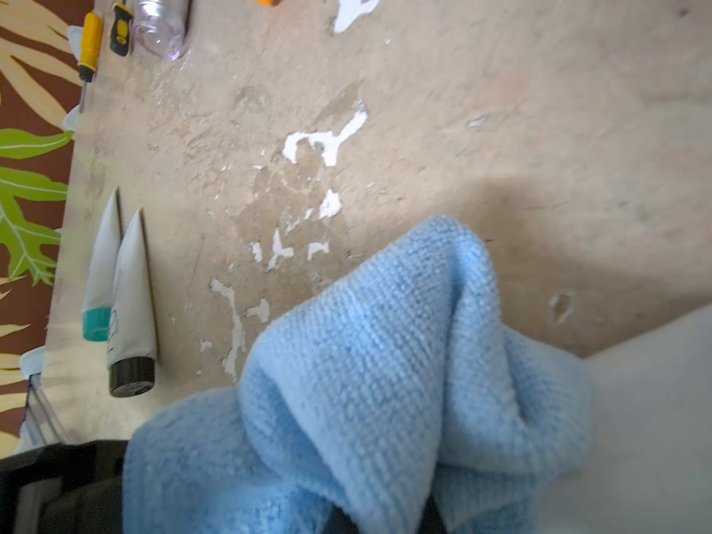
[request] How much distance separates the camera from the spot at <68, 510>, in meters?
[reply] Roughly 0.111 m from the viewpoint.
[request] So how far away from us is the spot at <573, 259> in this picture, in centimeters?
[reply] 9.1 cm or so.
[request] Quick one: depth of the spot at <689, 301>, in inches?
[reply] 2.9 in from the camera.
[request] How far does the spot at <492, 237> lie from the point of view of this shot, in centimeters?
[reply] The depth is 10.7 cm.
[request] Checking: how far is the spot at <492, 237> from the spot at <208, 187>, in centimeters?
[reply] I'd say 21.3 cm.
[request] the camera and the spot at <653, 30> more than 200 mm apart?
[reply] no
